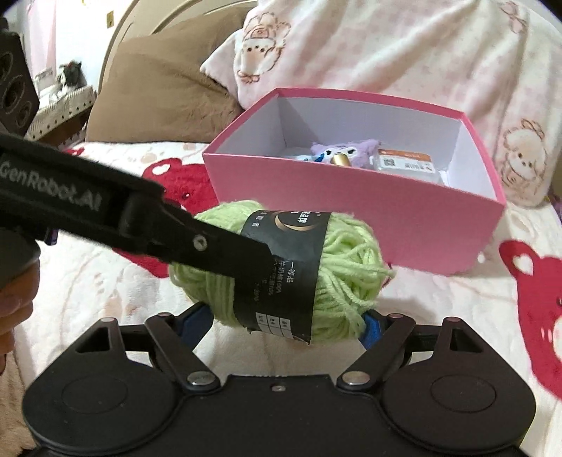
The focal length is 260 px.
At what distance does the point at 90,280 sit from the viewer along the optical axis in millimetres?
264

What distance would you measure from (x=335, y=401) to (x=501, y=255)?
320 mm

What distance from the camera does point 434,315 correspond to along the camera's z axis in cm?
20.8

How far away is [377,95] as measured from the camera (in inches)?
11.98

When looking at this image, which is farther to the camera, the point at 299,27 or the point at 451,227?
the point at 299,27

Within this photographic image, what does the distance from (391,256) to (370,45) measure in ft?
1.067

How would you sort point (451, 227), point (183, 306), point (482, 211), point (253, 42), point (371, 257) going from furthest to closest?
point (253, 42) > point (183, 306) > point (451, 227) > point (482, 211) > point (371, 257)

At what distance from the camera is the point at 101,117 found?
56.2 centimetres

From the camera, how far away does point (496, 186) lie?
17.0 centimetres

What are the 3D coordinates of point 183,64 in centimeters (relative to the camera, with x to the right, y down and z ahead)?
(-19.8, -37.6, 42.8)

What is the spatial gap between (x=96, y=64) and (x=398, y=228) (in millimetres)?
1513

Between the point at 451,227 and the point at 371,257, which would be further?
the point at 451,227

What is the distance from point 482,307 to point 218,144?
325 mm

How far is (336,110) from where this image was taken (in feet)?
1.135

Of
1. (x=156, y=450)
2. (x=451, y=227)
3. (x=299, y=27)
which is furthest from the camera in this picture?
(x=299, y=27)

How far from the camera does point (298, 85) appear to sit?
367 millimetres

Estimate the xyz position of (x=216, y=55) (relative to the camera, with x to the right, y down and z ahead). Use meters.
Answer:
(-0.115, -0.353, 0.388)

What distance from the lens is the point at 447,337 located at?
2.75 inches

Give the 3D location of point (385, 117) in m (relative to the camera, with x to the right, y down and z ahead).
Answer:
(0.155, -0.182, 0.324)

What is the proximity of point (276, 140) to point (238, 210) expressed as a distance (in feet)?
0.971

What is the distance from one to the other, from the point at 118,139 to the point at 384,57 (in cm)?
62.3

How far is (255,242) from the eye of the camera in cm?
9.5

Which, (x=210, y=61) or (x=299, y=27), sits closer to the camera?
(x=299, y=27)
